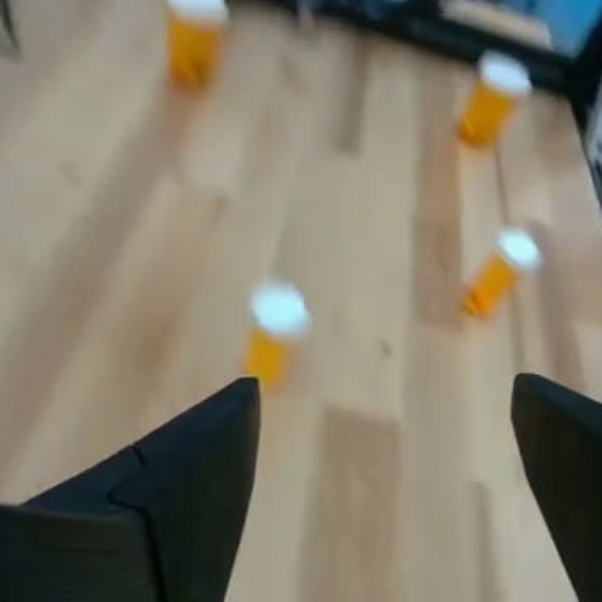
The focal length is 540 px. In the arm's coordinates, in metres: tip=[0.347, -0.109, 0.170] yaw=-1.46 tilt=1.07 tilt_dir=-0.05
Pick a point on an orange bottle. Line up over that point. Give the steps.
Orange bottle: at (515, 260)
Going straight down, the gripper lands at: (252, 597)
Error right in the image ≈ 0.131 m
Error up in the image ≈ 0.178 m
Image right, in the arm's axes = (cos(yaw), sin(yaw)) = (cos(-1.46), sin(-1.46)) = (0.111, -0.994)
Image up, in the arm's axes = (-sin(yaw), cos(yaw)) = (0.994, 0.111)
Move = error right · image right + error up · image up = 0.131 · (0.111, -0.994) + 0.178 · (0.994, 0.111) = (0.191, -0.110) m
New position = tip + move = (0.347, -0.109) + (0.191, -0.110) = (0.538, -0.219) m
Length of the move = √(0.191² + (-0.110)²) = 0.220 m
Lined up before moving (within 0.02 m)? 0.220 ≥ 0.02, so no
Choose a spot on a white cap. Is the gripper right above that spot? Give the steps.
White cap: at (281, 315)
Going straight down, the gripper lands at: (252, 597)
Error right in the image ≈ -0.007 m (measured parallel to the ground, though from here the point appears right of the landing spot)
Error up in the image ≈ 0.107 m
Image right, in the arm's axes = (cos(yaw), sin(yaw)) = (cos(-1.46), sin(-1.46)) = (0.111, -0.994)
Image up, in the arm's axes = (-sin(yaw), cos(yaw)) = (0.994, 0.111)
Move = error right · image right + error up · image up = -0.007 · (0.111, -0.994) + 0.107 · (0.994, 0.111) = (0.106, 0.019) m
New position = tip + move = (0.347, -0.109) + (0.106, 0.019) = (0.453, -0.090) m
Length of the move = √(0.106² + 0.019²) = 0.108 m
Lined up (within 0.02 m)? 0.108 ≥ 0.02, so no
